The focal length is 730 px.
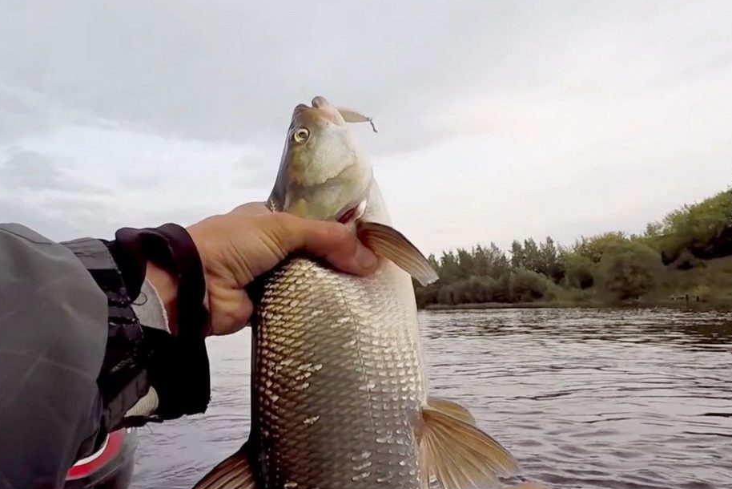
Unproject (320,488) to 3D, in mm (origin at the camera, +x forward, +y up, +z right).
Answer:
(2219, -737, -137)

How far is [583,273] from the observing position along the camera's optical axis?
2308 inches

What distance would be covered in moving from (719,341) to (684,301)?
86.2ft

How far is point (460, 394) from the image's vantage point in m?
14.1

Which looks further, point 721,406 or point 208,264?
point 721,406

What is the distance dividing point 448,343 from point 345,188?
2357cm

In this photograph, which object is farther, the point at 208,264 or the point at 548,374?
the point at 548,374

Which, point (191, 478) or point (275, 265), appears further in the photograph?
point (191, 478)

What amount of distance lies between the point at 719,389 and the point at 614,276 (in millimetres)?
40543

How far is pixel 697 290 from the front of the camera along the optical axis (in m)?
47.9

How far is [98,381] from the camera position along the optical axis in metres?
1.81

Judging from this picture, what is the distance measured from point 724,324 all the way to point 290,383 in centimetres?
2709

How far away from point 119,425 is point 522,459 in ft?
25.6

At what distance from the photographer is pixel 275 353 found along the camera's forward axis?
2.36m

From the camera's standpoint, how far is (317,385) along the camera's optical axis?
2291 mm

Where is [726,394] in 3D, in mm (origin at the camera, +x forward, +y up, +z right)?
(12749, -2582, 6237)

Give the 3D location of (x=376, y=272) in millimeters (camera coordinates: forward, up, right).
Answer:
(2532, -95, 34)

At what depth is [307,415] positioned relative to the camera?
227 cm

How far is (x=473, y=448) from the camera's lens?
2.39 m

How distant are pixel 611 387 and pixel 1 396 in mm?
13968

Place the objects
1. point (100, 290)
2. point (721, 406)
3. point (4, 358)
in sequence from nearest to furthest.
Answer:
point (4, 358) < point (100, 290) < point (721, 406)

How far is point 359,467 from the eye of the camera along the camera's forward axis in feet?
7.32

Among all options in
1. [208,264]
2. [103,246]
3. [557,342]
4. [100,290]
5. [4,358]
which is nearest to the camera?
[4,358]
